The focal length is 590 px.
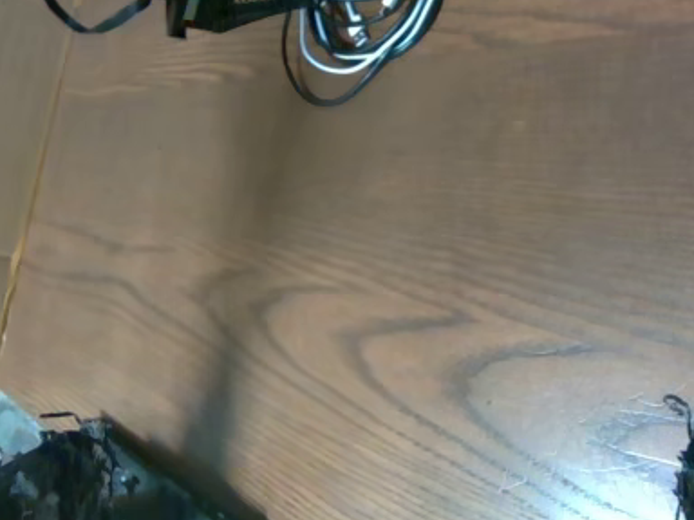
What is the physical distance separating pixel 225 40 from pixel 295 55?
0.124 meters

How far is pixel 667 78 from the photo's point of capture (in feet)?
1.009

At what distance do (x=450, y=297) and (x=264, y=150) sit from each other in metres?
0.249

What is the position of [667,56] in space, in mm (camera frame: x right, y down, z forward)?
(175, -111, 310)

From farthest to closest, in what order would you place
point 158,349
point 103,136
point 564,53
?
point 103,136, point 158,349, point 564,53

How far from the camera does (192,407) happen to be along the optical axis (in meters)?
0.561

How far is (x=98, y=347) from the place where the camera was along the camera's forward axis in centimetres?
70.8

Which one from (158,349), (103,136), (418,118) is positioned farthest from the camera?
(103,136)

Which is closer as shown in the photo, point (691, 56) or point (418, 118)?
point (691, 56)

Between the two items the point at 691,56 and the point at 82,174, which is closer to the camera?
the point at 691,56

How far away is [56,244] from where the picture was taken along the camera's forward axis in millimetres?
839

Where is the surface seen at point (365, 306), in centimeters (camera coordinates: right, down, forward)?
(1.5, 3.4, 43.1)

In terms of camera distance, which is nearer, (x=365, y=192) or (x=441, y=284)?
(x=441, y=284)

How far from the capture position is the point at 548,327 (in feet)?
1.091

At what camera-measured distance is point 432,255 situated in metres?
0.396

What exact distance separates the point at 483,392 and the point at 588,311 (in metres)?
0.082

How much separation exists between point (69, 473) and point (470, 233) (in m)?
0.317

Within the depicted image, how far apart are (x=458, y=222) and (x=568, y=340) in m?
0.107

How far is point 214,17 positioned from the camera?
415mm

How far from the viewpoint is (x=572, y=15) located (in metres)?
0.353

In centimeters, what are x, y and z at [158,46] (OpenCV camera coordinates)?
(-22.7, -25.9, 72.5)

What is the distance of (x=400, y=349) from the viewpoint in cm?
40.4

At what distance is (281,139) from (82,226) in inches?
15.61
